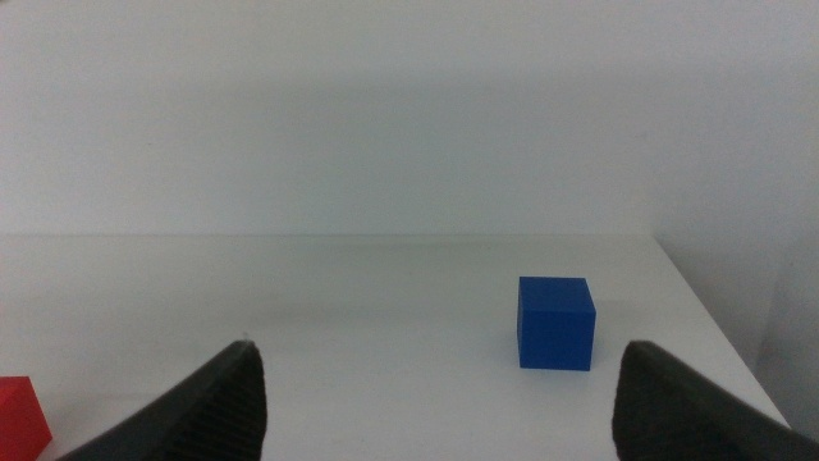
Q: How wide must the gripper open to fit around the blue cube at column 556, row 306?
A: 5.3 cm wide.
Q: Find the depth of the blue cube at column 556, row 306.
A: Maybe 41.3 cm.
